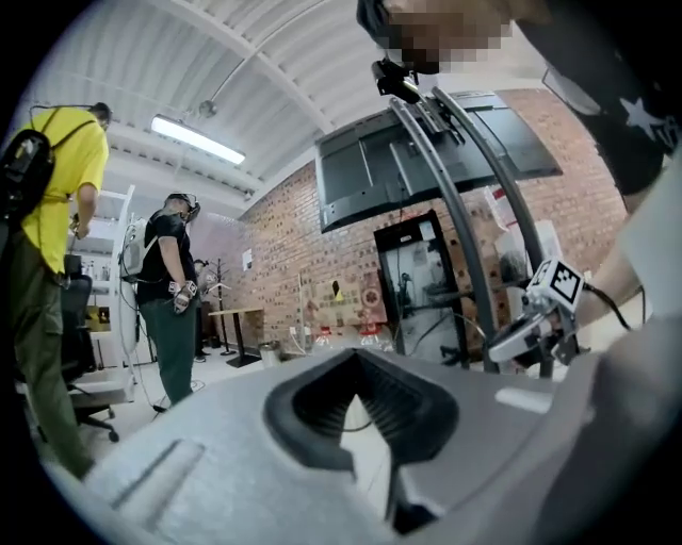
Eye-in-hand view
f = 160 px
1. Estimate the distance that separates the spot at <473, 328> and the spot at <217, 266>. Use m. Just the number.
3.68
2. Looking at this photo, what's the depth of the spot at <205, 229> in m? Just the number.
3.55
3. If I'm looking through this camera, how far away is the spot at <399, 331> in m? Just the number.
0.82
4. Looking at this photo, what's the depth of the spot at <326, 211> in m? Just the number.
0.68
5. the depth at the spot at <217, 266> in m? Just the number.
2.54
6. Range to the spot at <473, 328> in m? Just the number.
0.92
7. Is the spot at <273, 186> in front of the spot at <204, 241>, as seen from the camera?
yes
